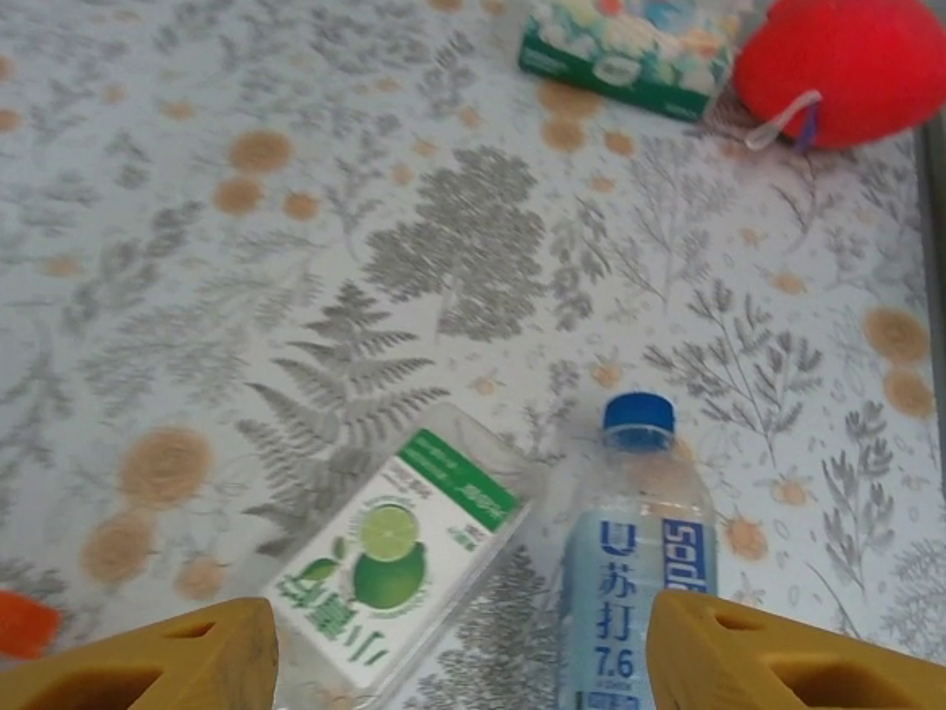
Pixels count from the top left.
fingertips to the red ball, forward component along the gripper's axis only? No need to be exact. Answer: roughly 36cm
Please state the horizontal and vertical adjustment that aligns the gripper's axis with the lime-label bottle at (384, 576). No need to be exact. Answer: left by 3cm, down by 9cm
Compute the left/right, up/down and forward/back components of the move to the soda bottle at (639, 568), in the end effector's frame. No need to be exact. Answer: right by 7cm, down by 9cm, forward by 11cm
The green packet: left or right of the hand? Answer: right
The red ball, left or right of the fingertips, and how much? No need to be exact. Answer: right by 23cm
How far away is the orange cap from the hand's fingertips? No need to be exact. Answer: roughly 21cm
